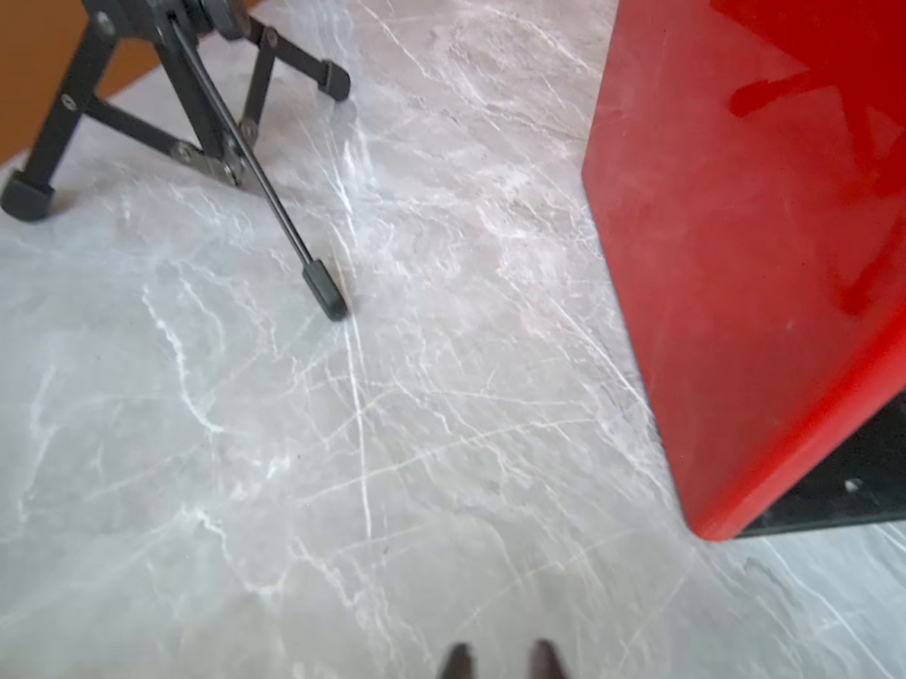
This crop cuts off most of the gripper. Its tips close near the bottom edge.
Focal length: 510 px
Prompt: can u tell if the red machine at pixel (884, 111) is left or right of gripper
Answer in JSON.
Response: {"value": "right"}

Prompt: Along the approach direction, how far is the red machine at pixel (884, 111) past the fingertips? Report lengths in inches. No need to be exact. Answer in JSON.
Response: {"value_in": 1}

